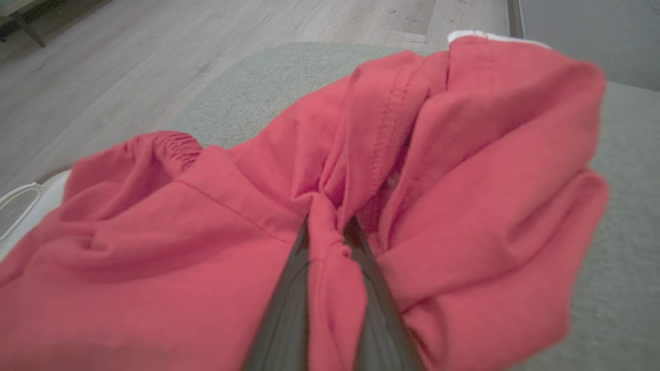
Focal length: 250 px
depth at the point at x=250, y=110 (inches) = 6.8
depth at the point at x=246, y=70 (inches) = 8.2
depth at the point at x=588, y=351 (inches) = 3.3
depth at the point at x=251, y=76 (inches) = 7.9
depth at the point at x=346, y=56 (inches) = 8.2
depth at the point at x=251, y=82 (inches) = 7.6
